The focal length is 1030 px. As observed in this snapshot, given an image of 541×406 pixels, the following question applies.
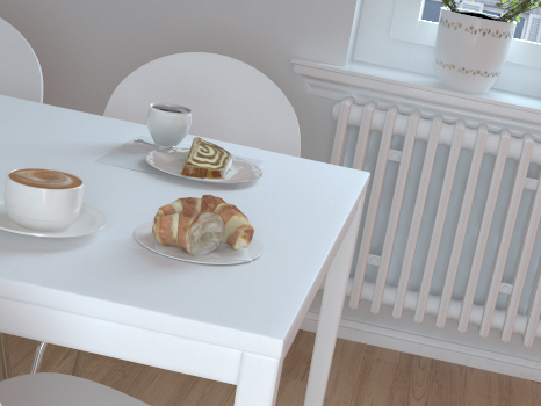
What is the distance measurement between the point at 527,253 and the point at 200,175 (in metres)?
1.41

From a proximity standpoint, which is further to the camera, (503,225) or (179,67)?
(503,225)

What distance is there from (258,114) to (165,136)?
52 centimetres

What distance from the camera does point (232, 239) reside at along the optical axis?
1341 millimetres

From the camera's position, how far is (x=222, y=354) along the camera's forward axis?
44.7 inches

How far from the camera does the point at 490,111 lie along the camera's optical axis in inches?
110

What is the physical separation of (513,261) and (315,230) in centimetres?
159

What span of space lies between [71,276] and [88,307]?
0.06 m

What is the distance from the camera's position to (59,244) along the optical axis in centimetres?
128

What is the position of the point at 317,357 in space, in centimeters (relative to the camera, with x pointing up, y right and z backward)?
(-30, 9, -196)

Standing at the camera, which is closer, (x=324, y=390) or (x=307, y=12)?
(x=324, y=390)

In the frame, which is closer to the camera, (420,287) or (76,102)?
(420,287)

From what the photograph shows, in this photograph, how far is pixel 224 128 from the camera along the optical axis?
2283mm

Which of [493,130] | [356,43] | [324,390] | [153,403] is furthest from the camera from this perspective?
[356,43]

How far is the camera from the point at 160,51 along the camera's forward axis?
118 inches

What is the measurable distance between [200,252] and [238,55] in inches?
67.8

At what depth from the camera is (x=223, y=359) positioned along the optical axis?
3.72 ft

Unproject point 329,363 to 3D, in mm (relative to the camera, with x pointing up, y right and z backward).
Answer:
(-308, 112, -1963)

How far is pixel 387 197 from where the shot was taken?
298 centimetres

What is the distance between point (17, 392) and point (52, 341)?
40 centimetres

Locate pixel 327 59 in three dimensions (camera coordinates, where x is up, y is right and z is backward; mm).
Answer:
(405, 163, -2914)

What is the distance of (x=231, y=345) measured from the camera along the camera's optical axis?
112 cm

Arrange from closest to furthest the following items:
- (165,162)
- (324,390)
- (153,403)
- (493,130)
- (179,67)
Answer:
1. (165,162)
2. (324,390)
3. (179,67)
4. (153,403)
5. (493,130)
